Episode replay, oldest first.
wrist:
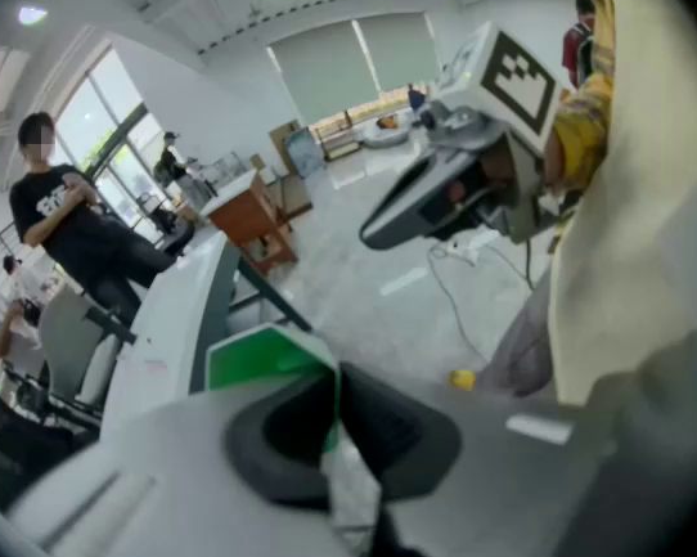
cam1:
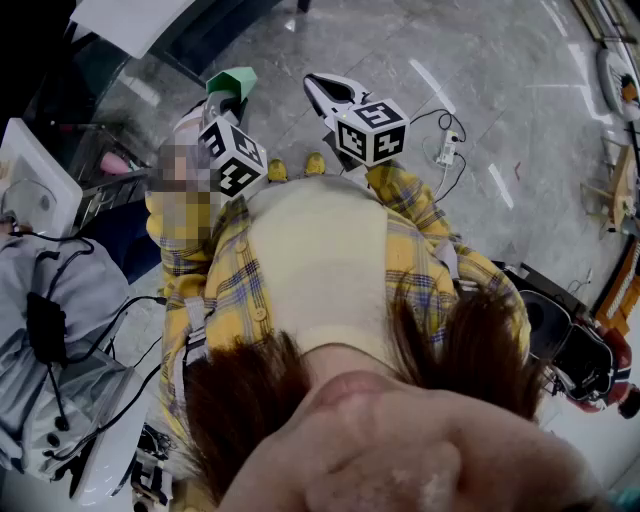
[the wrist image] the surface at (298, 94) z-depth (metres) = 2.64
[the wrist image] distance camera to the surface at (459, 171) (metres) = 0.11
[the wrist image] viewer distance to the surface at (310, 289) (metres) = 1.41
